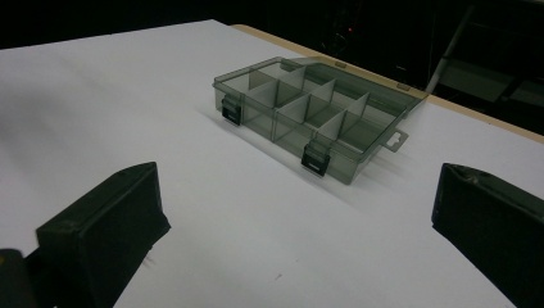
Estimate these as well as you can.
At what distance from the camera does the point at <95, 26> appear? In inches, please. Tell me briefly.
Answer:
The range from the camera to the point at <95, 26> is 24.3in.
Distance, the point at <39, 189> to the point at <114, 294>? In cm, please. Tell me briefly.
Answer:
Straight-line distance, the point at <39, 189> to the point at <114, 294>: 22.9cm.
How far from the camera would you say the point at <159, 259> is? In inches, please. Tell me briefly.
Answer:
The range from the camera to the point at <159, 259> is 7.7in.
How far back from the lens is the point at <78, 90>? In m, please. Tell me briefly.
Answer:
The point at <78, 90> is at a depth of 0.356m.
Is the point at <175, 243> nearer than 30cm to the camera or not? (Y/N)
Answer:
Y
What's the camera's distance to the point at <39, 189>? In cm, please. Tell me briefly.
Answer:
From where the picture was taken, the point at <39, 189> is about 23.1cm away.
